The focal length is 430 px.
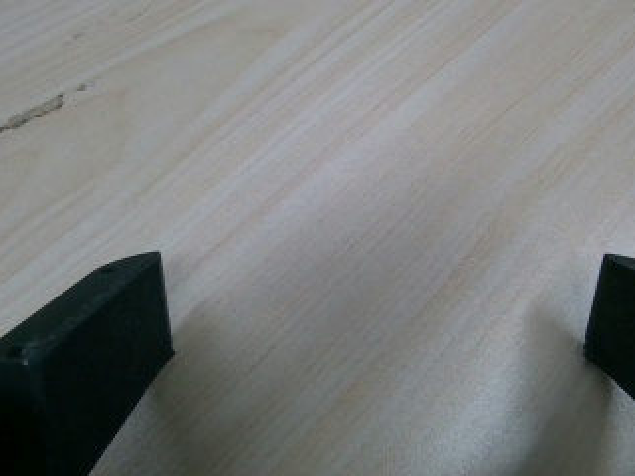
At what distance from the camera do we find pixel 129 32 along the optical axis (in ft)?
0.489

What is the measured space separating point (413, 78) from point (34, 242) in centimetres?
11.7

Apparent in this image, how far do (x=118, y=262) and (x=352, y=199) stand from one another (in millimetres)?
59

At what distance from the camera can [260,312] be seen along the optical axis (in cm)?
10.4

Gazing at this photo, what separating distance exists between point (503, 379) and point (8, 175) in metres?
0.140

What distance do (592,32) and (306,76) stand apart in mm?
99

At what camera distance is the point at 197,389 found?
9.6 cm

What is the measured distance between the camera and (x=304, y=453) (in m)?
0.090

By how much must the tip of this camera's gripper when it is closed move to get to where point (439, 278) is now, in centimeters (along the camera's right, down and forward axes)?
(1.5, 0.3, -0.8)

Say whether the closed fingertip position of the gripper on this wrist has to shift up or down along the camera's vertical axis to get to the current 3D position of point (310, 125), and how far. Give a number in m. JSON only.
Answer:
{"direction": "up", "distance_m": 0.041}

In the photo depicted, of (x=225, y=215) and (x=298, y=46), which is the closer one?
(x=225, y=215)

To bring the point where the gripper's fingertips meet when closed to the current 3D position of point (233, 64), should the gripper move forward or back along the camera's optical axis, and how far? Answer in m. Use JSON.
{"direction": "forward", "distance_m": 0.028}

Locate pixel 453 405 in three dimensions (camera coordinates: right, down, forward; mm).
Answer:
(30, 37, 92)

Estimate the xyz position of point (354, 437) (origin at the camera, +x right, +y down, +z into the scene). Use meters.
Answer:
(0.008, 0.042, 0.091)

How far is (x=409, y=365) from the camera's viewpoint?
0.316 ft

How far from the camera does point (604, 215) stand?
111mm

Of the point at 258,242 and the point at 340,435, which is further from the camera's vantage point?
the point at 258,242

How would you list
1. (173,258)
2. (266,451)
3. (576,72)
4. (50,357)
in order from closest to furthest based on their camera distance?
(50,357) < (266,451) < (173,258) < (576,72)

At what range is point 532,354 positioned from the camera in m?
0.096

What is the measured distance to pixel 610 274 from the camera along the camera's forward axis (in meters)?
0.078

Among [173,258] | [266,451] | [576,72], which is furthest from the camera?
[576,72]

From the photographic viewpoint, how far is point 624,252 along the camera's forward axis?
10.6 centimetres

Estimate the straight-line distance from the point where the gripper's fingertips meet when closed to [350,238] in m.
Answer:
0.010

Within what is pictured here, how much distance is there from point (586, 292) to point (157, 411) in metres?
0.104

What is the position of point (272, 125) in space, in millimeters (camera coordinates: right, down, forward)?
(-13, -33, 128)

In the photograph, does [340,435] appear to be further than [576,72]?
No
